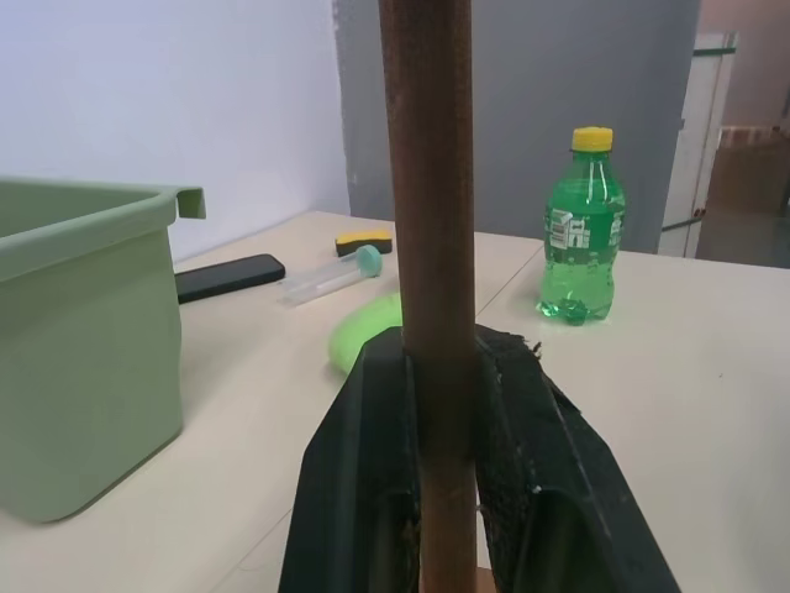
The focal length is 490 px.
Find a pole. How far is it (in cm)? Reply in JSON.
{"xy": [426, 185], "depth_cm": 7.0}
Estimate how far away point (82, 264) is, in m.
0.22
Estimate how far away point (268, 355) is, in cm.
39.1
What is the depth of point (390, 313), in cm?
35.1
